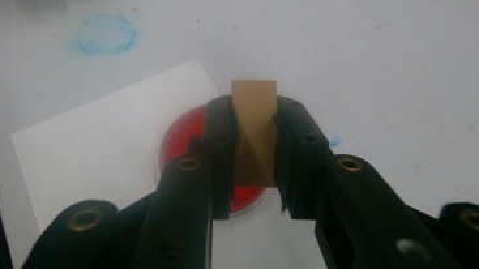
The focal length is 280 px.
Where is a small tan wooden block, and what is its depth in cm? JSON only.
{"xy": [253, 102], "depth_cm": 9.6}
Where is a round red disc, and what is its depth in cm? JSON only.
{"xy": [178, 141], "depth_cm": 19.4}
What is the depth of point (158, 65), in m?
0.233
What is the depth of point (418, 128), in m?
0.233
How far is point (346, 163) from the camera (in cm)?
7.3
